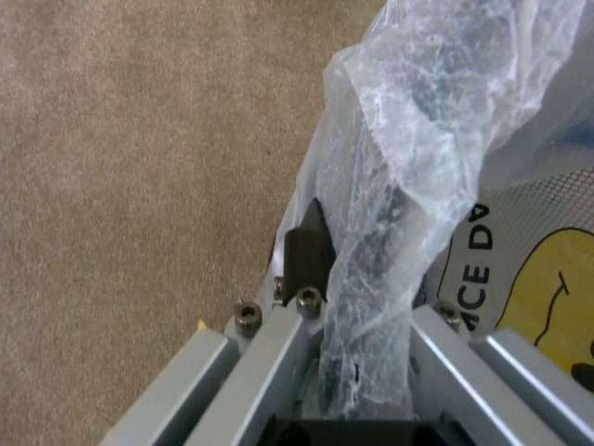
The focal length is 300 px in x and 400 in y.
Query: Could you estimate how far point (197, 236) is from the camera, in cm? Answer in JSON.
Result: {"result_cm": 40.3}
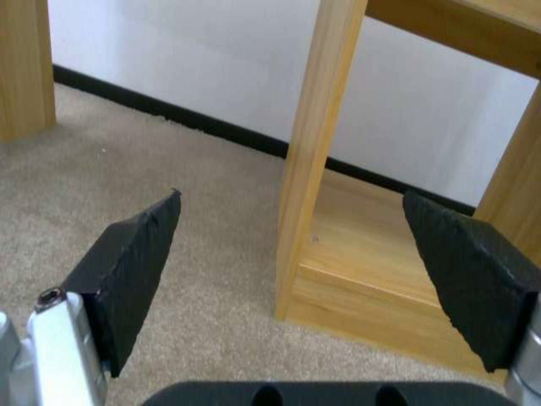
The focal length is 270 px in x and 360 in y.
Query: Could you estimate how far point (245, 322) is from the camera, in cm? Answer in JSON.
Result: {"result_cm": 44.8}
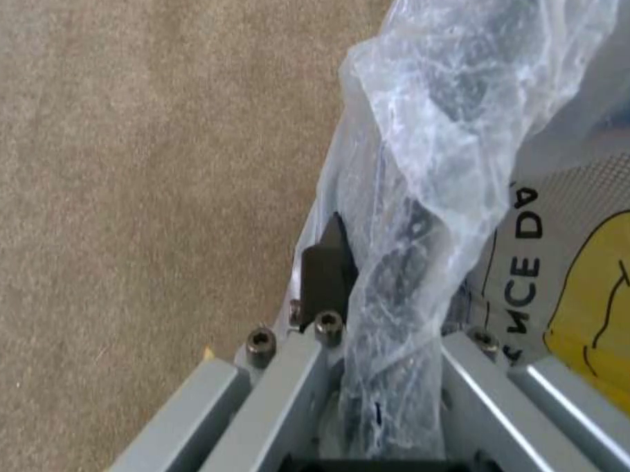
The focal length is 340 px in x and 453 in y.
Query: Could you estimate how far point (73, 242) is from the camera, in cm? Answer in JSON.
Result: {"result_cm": 38.3}
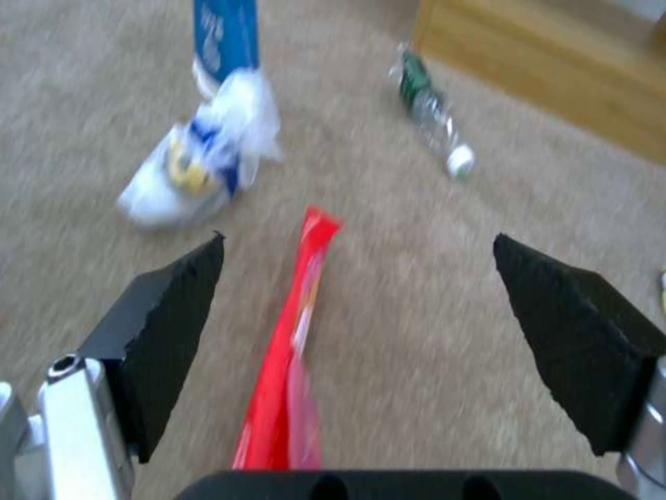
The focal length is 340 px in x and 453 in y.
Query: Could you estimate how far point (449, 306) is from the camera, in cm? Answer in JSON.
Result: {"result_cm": 34.9}
